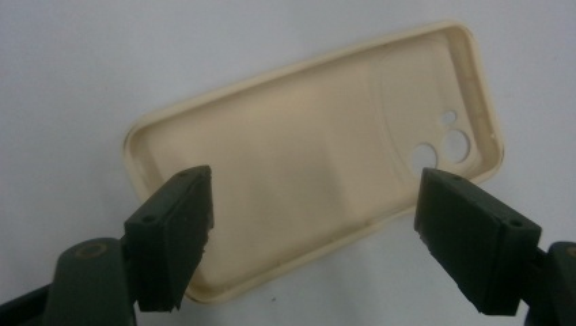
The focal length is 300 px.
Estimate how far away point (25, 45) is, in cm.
11.1
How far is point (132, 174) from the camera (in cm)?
11.9
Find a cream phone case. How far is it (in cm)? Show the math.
Location: (319, 156)
Edge pixels: (285, 66), (354, 239)
Size in pixels = √((354 − 285)² + (239 − 66)²) = 186 px
Actual size ≈ 8.7 cm
Depth = focal length × actual size ÷ size in pixels = 300 × 8.7 ÷ 186 = 14.0 cm
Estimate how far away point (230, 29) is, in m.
0.129
